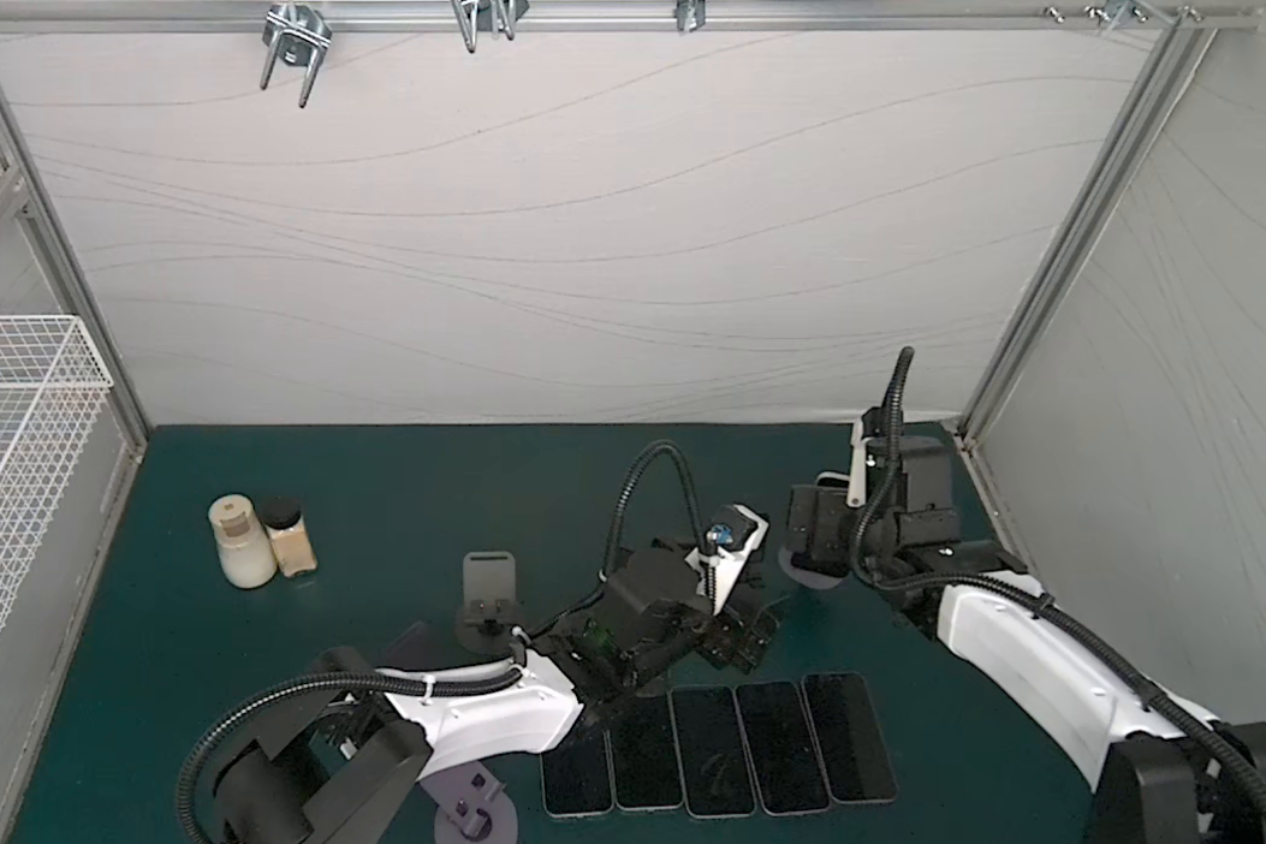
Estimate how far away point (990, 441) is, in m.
1.272
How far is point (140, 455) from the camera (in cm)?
123.8
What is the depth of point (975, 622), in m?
0.608
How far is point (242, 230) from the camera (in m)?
1.031
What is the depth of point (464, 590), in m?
0.972
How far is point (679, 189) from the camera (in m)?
0.976
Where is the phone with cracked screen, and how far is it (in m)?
(776, 720), 0.953 m
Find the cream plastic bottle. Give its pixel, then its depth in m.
(248, 559), 1.053 m
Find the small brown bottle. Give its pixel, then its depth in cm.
(286, 527), 101.0 cm
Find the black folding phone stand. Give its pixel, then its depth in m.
(636, 583), 0.676 m
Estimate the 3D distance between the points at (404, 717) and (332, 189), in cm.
68.2
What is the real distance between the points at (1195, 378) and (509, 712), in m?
0.786
